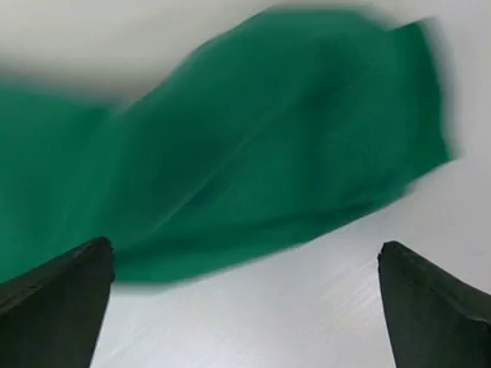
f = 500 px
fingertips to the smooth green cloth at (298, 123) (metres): 0.114
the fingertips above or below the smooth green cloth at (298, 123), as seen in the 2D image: below
